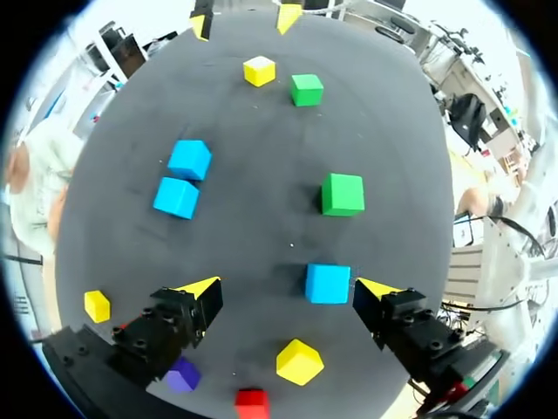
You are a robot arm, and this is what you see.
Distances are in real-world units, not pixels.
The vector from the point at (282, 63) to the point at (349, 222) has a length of 26 cm.
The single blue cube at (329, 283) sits 13 cm from the camera.
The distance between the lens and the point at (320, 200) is 17 cm.
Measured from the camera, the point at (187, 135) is 18 cm away.
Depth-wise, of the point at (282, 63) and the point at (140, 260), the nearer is the point at (140, 260).
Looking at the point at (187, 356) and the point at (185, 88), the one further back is the point at (185, 88).
